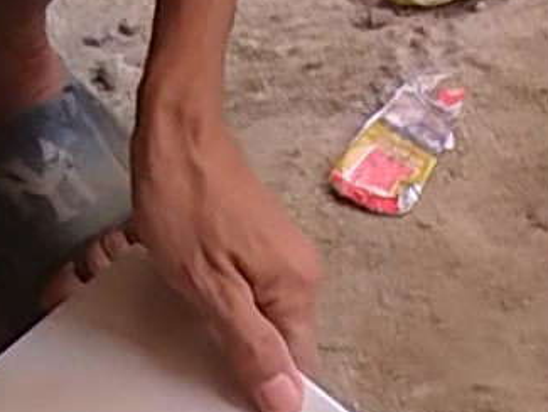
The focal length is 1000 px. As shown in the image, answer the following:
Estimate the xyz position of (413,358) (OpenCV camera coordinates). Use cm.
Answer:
(7.6, 8.3, 53.9)

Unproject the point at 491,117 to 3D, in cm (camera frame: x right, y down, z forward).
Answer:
(14.1, -5.8, 64.2)

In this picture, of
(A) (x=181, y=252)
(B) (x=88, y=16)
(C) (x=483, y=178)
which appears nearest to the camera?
(A) (x=181, y=252)

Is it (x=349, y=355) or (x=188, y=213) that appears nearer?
(x=188, y=213)

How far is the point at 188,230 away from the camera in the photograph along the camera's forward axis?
1.466ft

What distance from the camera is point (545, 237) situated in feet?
1.902

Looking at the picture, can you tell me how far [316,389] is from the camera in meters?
0.449

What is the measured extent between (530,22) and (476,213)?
0.556ft

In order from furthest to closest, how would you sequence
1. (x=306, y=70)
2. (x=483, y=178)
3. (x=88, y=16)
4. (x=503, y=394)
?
(x=88, y=16)
(x=306, y=70)
(x=483, y=178)
(x=503, y=394)

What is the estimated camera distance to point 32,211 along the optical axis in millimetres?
570

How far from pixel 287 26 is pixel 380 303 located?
25.0 centimetres

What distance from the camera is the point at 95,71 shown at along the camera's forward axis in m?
0.738

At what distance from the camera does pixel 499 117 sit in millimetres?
641

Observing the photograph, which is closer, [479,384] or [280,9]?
[479,384]

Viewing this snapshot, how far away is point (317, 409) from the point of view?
44.1 cm

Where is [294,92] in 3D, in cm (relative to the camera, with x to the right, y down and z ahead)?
(1.4, -7.7, 68.3)

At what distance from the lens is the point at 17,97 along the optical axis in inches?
22.76

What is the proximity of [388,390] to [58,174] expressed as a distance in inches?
8.75

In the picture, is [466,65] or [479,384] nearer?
[479,384]

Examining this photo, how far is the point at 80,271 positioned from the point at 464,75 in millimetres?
280

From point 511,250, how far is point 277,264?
0.620ft

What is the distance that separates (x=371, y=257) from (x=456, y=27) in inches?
7.98

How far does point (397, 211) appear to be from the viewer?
60.2 cm
